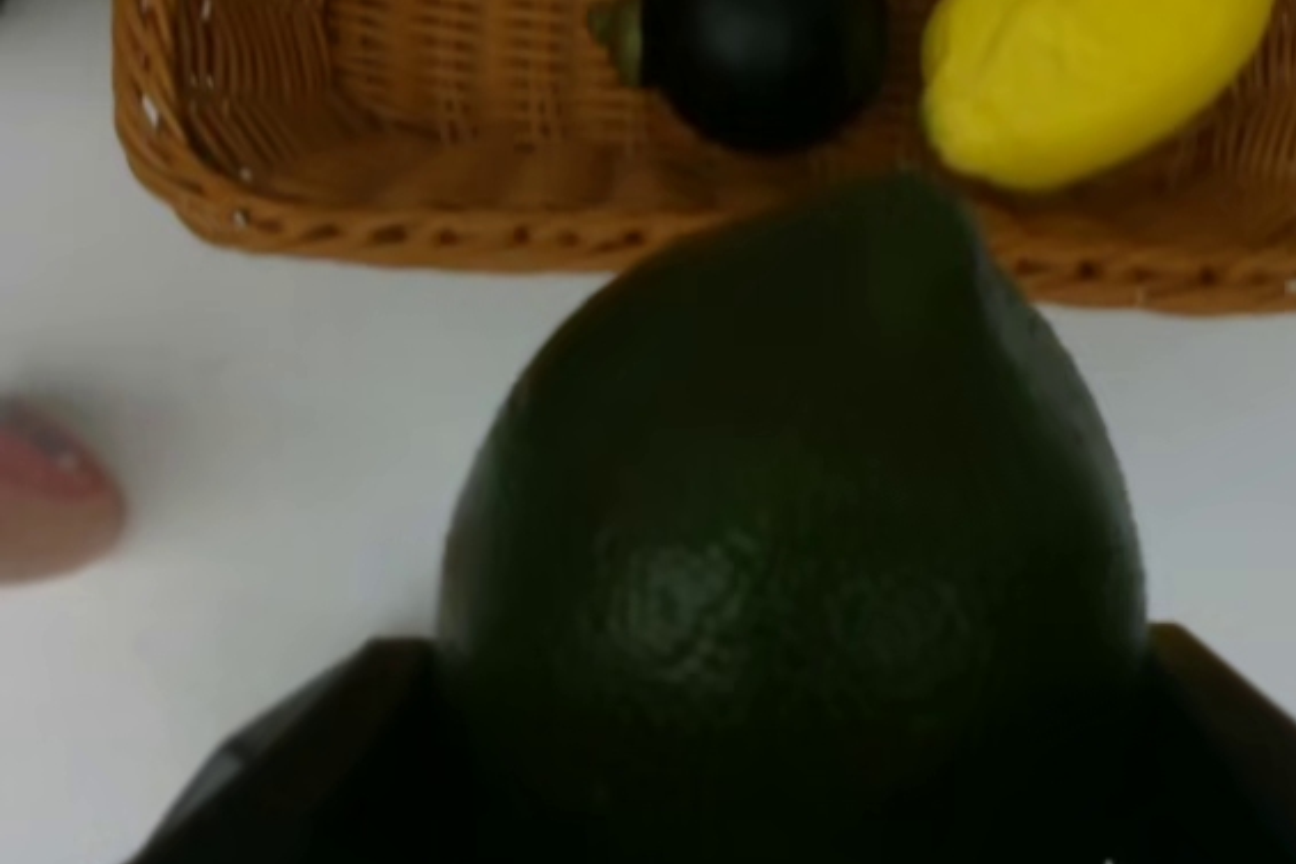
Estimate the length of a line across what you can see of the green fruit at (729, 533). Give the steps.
Physical span ≈ 5.1 cm
Endpoints: (453, 532), (1134, 535)
Span in pixels = √((1134 - 453)² + (535 - 532)²) = 681 px
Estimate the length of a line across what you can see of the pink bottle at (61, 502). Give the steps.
Physical span ≈ 3.8 cm
Endpoints: (61, 427), (61, 574)
Span in pixels = 574 - 427 = 147 px
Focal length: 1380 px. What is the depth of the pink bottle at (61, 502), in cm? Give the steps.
Depth = focal length · physical span / span in pixels = 1380 · 3.8 / 147 = 35.7 cm
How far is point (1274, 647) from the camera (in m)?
0.374
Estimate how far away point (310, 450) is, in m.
0.373
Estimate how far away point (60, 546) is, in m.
0.349
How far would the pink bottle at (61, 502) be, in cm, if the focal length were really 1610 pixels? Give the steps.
Depth = focal length · physical span / span in pixels = 1610 · 3.8 / 147 = 41.6 cm
